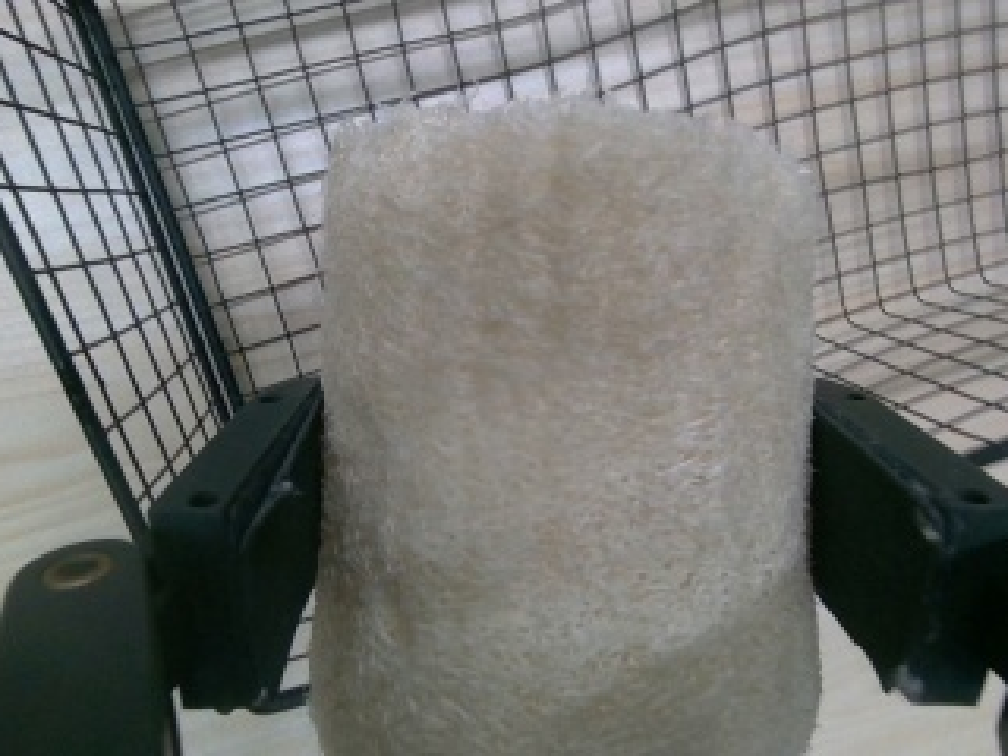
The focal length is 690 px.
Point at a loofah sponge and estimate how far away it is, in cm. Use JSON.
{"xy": [565, 590], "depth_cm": 7.2}
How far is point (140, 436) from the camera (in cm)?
18.6
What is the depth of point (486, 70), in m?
0.19
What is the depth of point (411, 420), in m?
0.07
